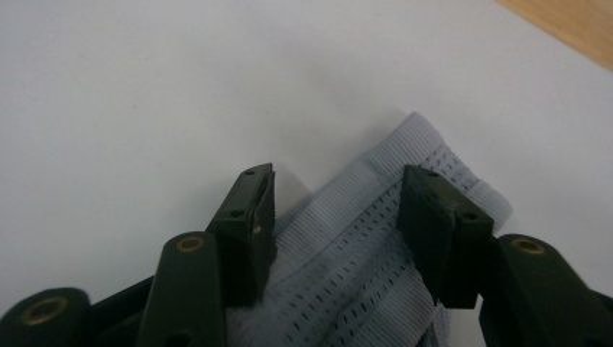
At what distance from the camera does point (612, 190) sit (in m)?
0.117

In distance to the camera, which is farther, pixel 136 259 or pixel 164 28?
pixel 164 28

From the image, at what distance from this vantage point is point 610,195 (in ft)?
0.383

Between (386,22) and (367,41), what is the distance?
0.014m

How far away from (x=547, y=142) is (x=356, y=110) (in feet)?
0.251

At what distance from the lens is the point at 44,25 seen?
135 mm

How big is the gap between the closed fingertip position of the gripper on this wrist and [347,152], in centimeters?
1.5

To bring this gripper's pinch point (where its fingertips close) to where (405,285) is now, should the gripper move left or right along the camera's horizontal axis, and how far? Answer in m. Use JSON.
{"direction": "right", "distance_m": 0.020}

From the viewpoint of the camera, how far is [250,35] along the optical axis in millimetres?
137

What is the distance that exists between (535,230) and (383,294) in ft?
0.213

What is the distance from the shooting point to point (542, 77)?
0.134m

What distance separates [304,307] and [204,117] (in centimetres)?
7.9

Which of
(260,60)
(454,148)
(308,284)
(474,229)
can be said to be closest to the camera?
(474,229)

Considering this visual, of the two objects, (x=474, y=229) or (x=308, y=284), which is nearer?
(x=474, y=229)

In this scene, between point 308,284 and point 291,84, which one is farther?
point 291,84

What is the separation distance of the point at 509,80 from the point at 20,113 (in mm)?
198

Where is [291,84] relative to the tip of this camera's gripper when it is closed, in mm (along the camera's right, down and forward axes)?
(-15, -43, 16)

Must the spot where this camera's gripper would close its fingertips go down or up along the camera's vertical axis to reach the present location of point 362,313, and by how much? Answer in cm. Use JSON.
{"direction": "down", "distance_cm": 3.3}

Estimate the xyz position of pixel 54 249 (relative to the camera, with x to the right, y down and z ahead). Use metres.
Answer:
(-0.084, 0.025, 0.104)

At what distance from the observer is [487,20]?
5.67 inches

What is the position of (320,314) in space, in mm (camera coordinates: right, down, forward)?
(4, 39, 86)

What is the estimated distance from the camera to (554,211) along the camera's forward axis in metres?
0.114

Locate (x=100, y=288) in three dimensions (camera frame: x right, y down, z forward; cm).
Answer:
(-6.6, 3.7, 10.0)

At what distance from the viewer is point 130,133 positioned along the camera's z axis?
0.390 feet

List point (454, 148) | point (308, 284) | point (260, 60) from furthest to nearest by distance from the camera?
point (260, 60), point (454, 148), point (308, 284)

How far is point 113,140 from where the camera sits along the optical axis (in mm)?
118

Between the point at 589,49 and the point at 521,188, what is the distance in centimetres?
11.0
